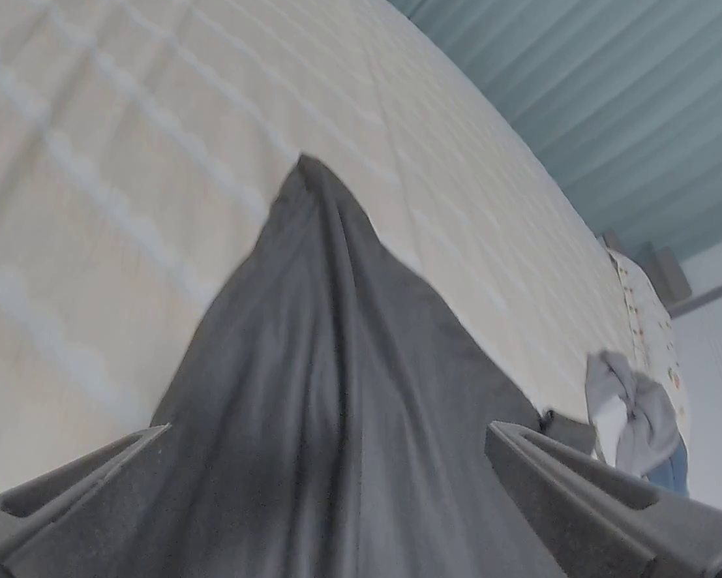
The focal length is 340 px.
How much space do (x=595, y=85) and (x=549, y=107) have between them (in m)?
0.20

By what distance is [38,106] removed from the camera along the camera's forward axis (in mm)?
139

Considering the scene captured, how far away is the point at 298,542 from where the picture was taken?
0.499 ft

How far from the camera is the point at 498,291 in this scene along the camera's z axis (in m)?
0.41

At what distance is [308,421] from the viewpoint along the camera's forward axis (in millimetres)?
181

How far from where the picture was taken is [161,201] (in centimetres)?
18.1

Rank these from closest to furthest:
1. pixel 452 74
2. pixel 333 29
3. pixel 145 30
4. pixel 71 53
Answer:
pixel 71 53 → pixel 145 30 → pixel 333 29 → pixel 452 74

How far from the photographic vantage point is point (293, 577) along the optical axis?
0.467 ft

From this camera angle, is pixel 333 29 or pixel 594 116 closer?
pixel 333 29

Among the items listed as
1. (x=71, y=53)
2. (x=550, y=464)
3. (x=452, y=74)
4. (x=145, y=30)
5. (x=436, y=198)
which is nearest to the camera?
(x=550, y=464)

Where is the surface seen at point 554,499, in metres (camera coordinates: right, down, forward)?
(0.043, 0.046, 0.062)

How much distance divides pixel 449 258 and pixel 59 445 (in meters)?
0.35

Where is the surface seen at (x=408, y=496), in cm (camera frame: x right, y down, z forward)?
(3.4, 13.7, 20.6)

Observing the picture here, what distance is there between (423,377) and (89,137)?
286mm

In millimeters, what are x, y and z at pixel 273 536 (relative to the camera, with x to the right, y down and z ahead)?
(-41, 126, 146)

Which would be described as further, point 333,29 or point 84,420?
point 333,29

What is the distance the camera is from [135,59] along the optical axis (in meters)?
0.20

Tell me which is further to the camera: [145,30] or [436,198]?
[436,198]

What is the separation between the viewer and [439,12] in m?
1.05

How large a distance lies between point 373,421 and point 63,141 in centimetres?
26.3

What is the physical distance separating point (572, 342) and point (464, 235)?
0.30m

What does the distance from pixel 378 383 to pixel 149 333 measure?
0.14 m

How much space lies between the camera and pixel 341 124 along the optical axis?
1.107 ft
